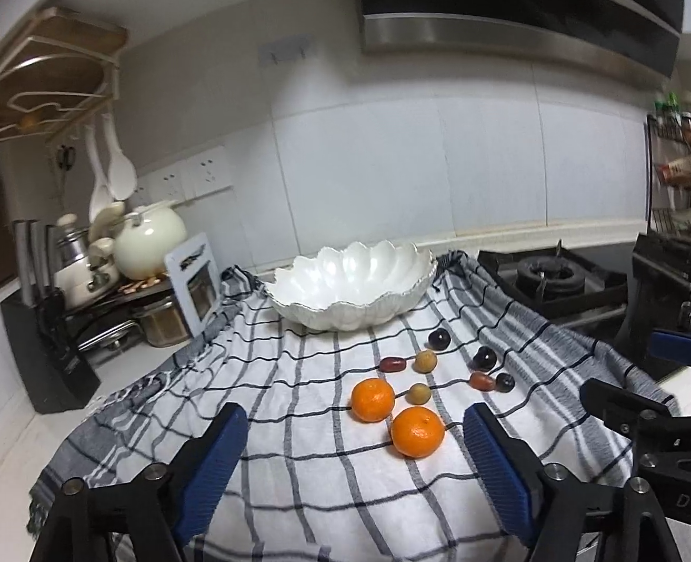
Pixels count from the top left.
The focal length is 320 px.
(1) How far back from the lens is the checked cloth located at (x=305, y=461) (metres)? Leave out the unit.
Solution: 0.263
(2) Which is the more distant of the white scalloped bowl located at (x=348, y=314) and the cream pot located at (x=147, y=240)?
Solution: cream pot
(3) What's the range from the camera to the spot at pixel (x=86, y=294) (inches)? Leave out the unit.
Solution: 18.9
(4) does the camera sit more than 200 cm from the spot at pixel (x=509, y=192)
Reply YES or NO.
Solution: NO
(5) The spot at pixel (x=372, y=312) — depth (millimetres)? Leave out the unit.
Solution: 422
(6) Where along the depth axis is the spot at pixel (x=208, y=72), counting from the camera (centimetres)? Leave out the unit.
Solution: 52.4
